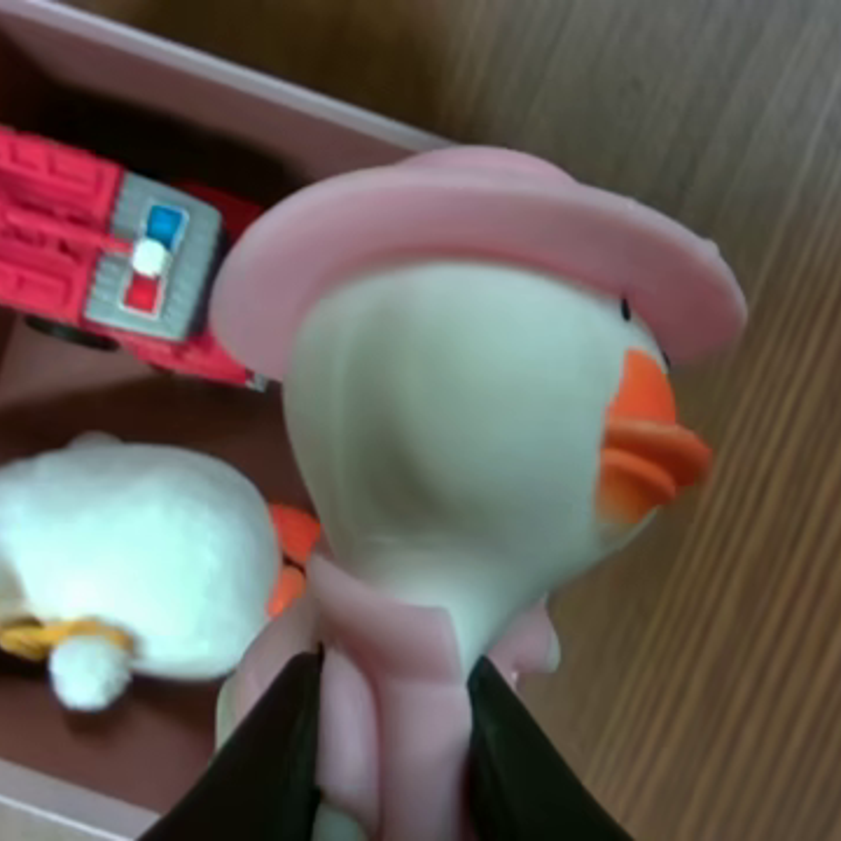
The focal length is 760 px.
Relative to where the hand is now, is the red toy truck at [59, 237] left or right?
left

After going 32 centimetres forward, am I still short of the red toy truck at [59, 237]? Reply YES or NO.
NO

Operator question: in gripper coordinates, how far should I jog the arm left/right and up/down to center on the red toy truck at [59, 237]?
8.8 centimetres to the left, then 2.8 centimetres up

